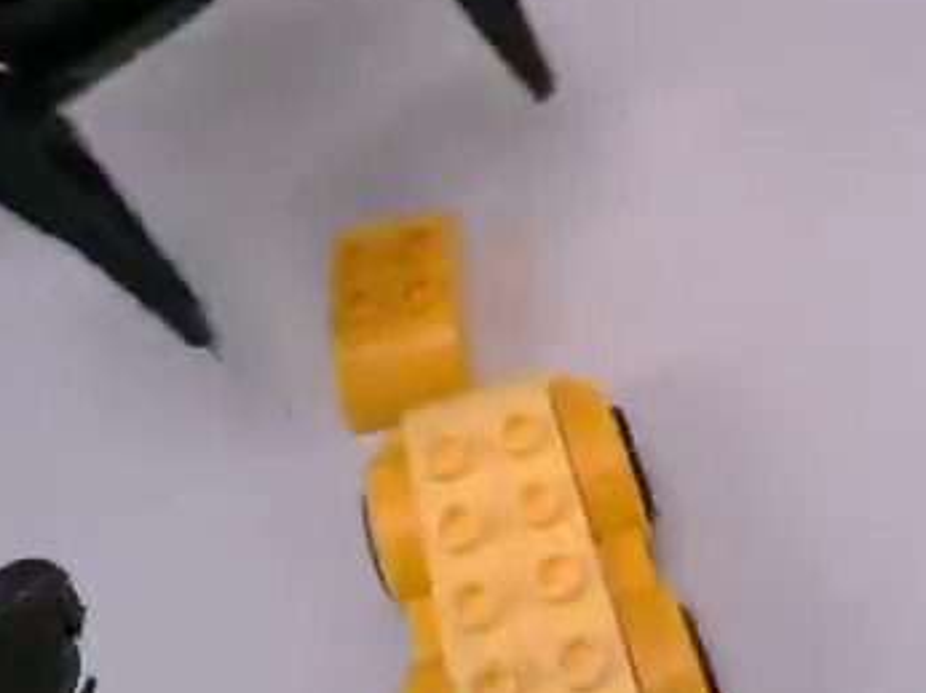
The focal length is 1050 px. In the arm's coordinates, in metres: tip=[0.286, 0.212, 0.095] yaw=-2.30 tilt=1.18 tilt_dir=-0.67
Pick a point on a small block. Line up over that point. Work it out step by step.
Small block: at (402, 317)
Where the gripper would land: below the picture
Gap right in the picture ≈ -0.060 m
Gap up in the picture ≈ 0.121 m
Picture right, in the arm's axes = (cos(yaw), sin(yaw)) = (cos(-2.30), sin(-2.30)) = (-0.666, -0.746)
Picture up, in the arm's axes = (-sin(yaw), cos(yaw)) = (0.746, -0.666)
Move = gap right × picture right + gap up × picture up = -0.060 × (-0.666, -0.746) + 0.121 × (0.746, -0.666) = (0.130, -0.036) m
New position = tip + move = (0.286, 0.212) + (0.130, -0.036) = (0.416, 0.176) m
Distance to move = √(0.130² + (-0.036)²) = 0.135 m
Already lined up (within 0.02 m)? 0.135 ≥ 0.02, so no
